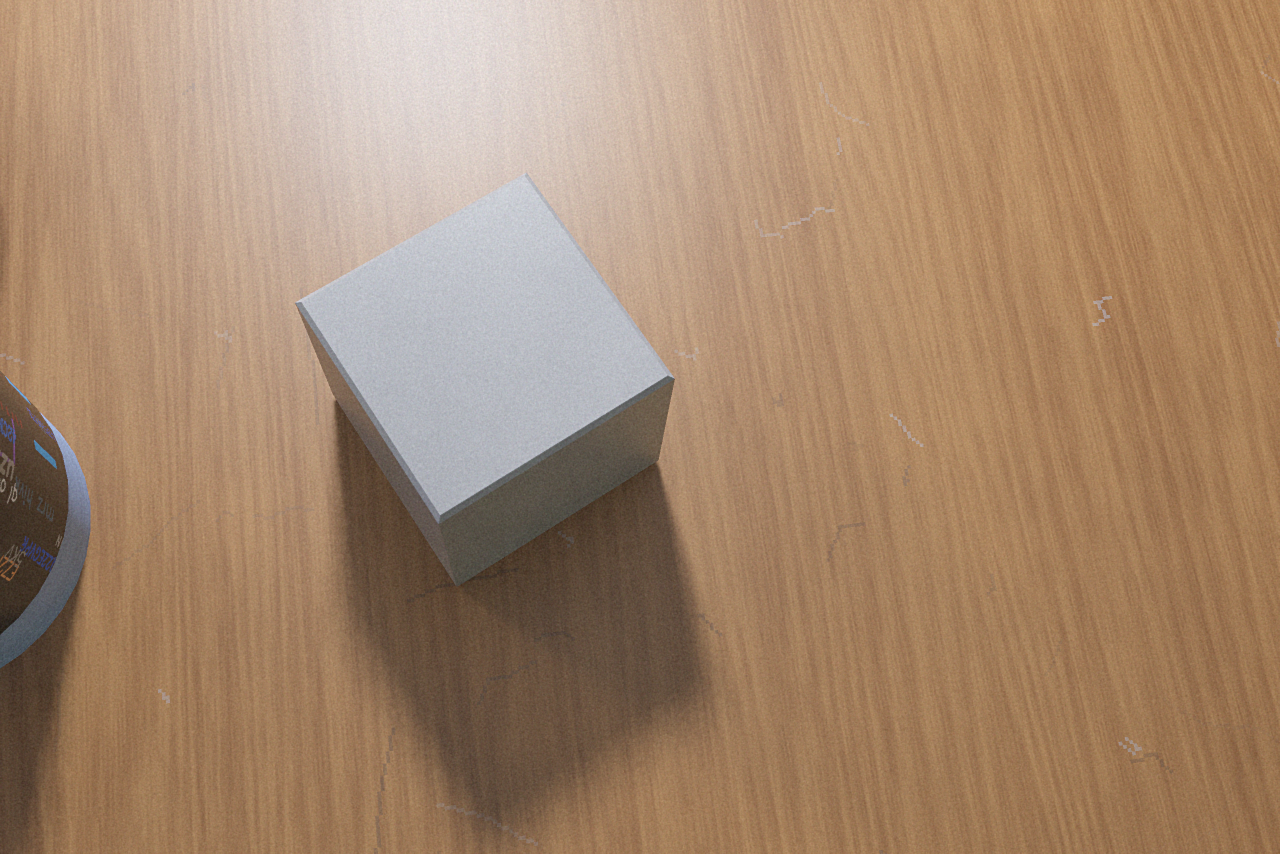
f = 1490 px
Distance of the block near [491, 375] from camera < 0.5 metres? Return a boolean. true
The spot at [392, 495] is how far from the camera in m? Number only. 0.313
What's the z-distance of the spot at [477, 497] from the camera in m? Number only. 0.263
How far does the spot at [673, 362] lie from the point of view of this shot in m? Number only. 0.327
